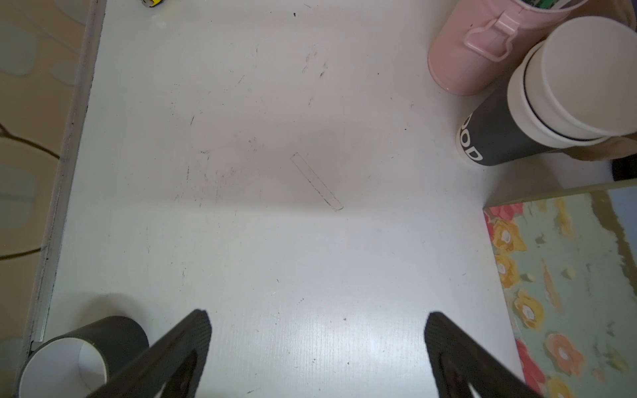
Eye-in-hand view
- estimated depth of point x=471, y=326 (inches): 10.2
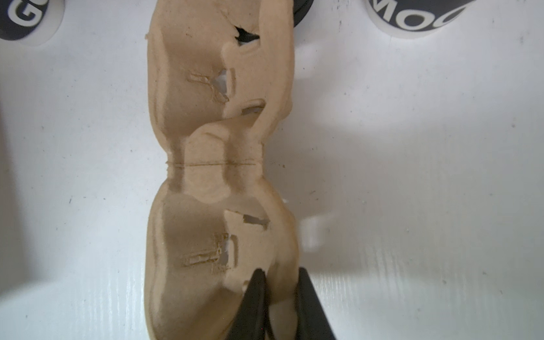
- estimated depth of point x=398, y=230 (inches): 5.7
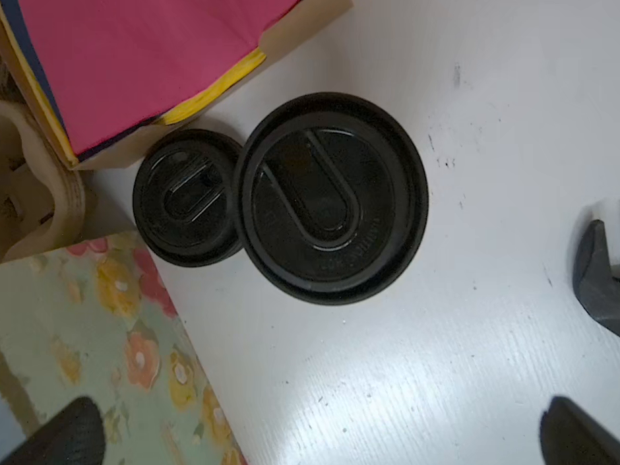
- estimated depth of point x=296, y=253 (inches): 7.7
